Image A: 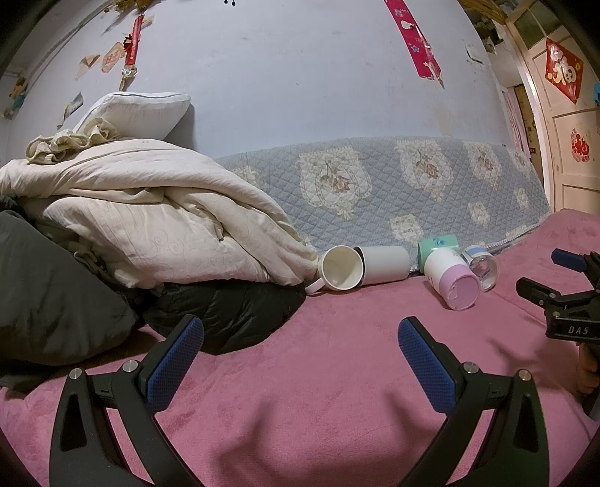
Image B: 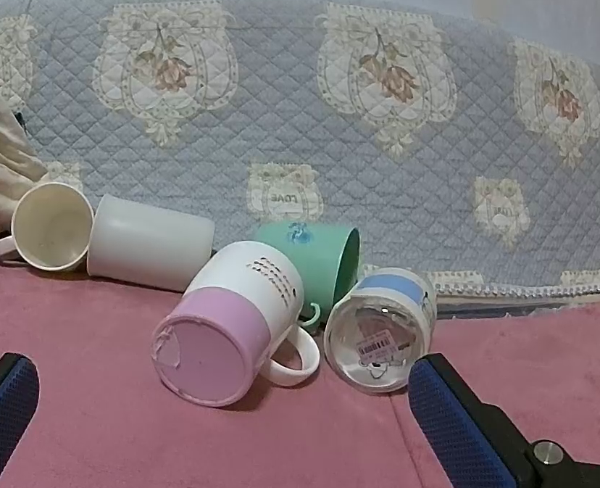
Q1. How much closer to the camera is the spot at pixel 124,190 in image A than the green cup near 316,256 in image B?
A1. 12.7 centimetres

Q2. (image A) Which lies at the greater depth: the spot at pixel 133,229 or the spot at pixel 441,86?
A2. The spot at pixel 441,86

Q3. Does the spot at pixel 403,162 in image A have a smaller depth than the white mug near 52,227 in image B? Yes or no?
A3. No

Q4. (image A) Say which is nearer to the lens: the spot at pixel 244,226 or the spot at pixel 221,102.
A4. The spot at pixel 244,226

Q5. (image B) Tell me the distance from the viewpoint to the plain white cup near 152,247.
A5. 37.7 centimetres

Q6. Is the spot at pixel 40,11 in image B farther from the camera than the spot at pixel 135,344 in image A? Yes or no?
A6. Yes

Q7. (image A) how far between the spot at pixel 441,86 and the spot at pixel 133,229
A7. 104.5 centimetres

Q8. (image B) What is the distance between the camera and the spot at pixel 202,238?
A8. 39.4 centimetres

